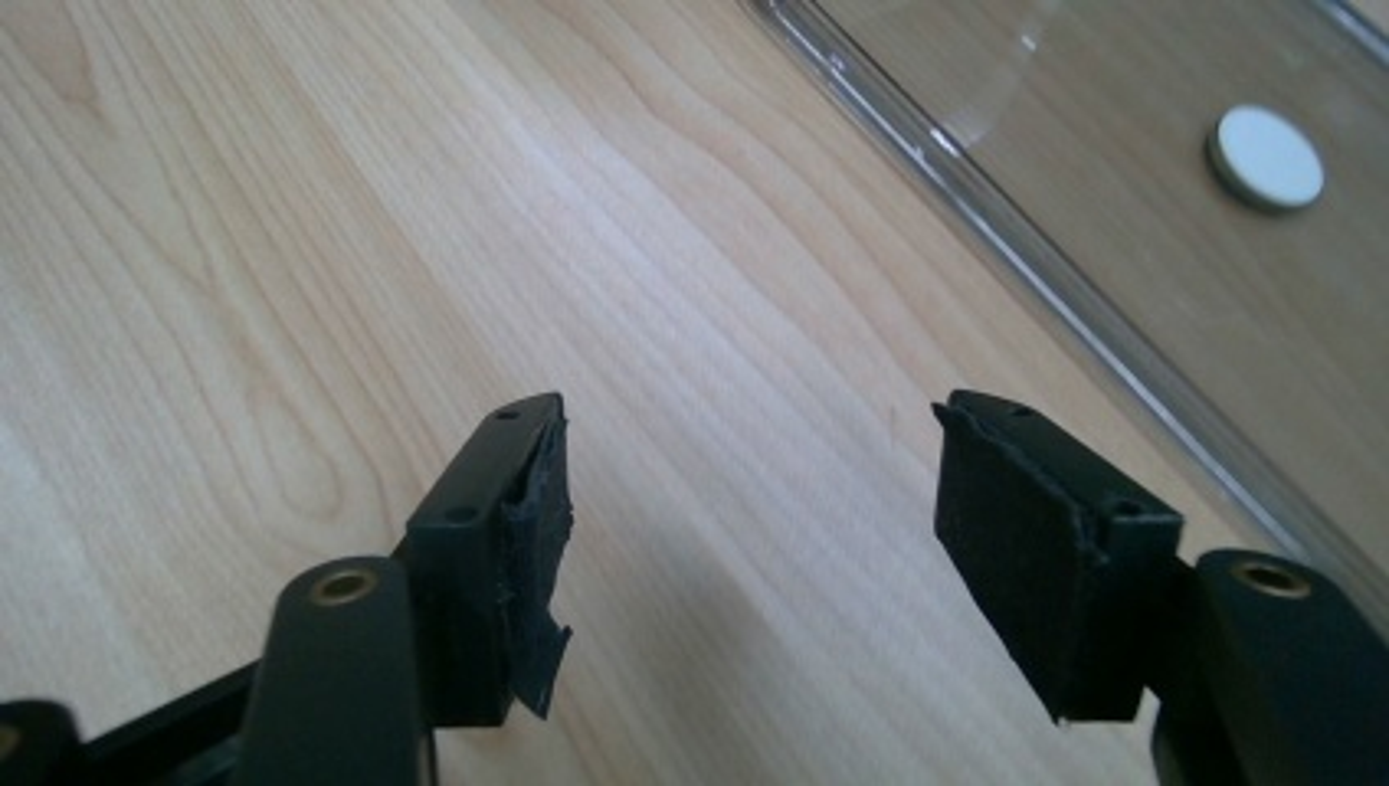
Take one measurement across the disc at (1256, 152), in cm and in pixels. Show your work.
Actual size ≈ 3.6 cm
Edges: (1222, 118), (1308, 204)
Apparent size = √((1308 − 1222)² + (204 − 118)²) = 122 px
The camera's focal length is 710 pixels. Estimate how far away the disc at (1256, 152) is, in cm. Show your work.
Distance from the camera = focal length × actual size ÷ apparent size = 710 × 3.6 ÷ 122 = 21.0 cm
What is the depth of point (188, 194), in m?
0.15
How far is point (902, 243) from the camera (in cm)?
18.2
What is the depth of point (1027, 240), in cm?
18.9
